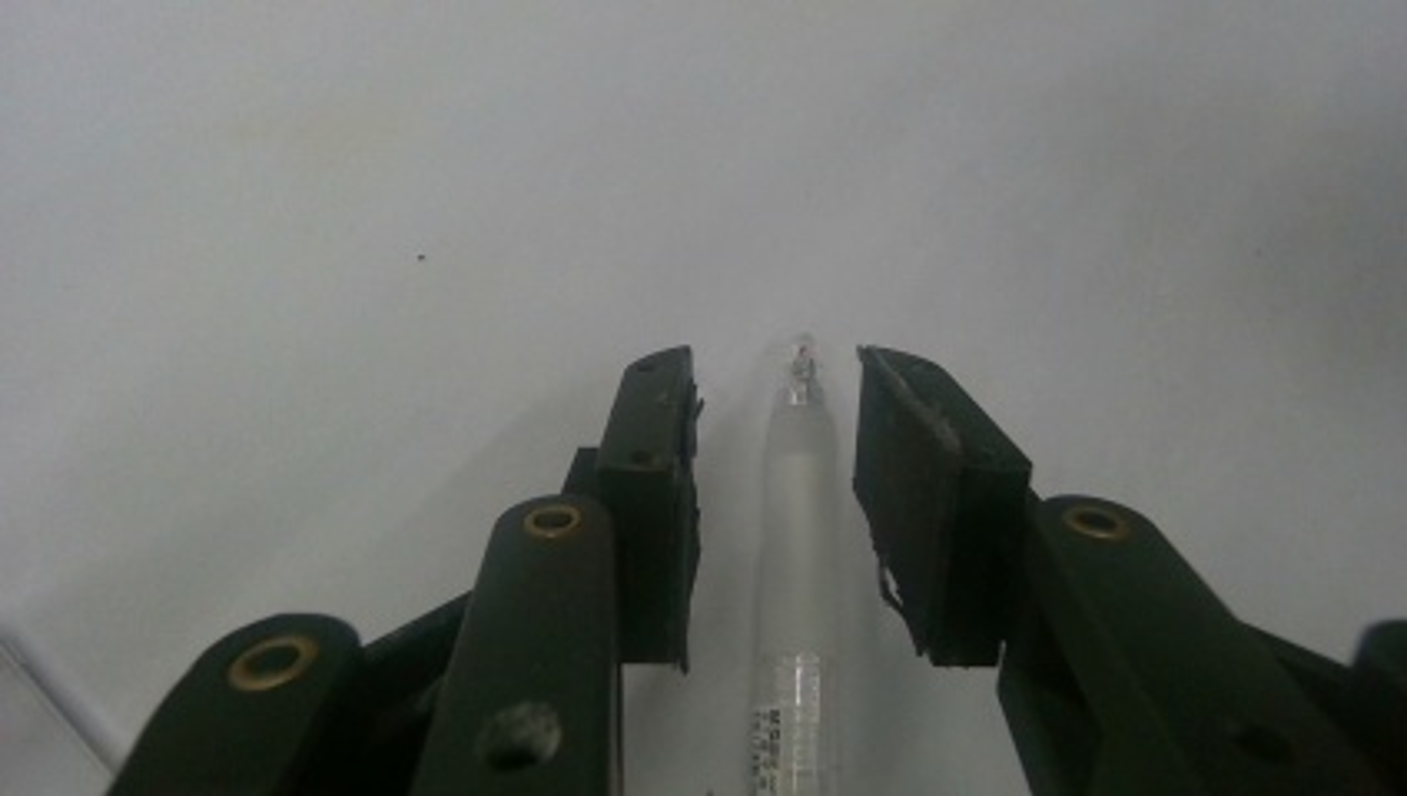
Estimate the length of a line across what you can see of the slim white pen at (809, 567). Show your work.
Actual size ≈ 1.2 cm
Edge pixels: (761, 567), (837, 567)
Apparent size = 837 - 761 = 76 px
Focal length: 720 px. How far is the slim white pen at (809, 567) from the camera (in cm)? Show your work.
Depth = focal length * actual size / apparent size = 720 * 1.2 / 76 = 11.4 cm
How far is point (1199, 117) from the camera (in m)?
0.173
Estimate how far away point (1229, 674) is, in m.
0.053
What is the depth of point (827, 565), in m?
0.115
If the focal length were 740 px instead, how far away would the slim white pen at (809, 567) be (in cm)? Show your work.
Depth = focal length * actual size / apparent size = 740 * 1.2 / 76 = 11.7 cm
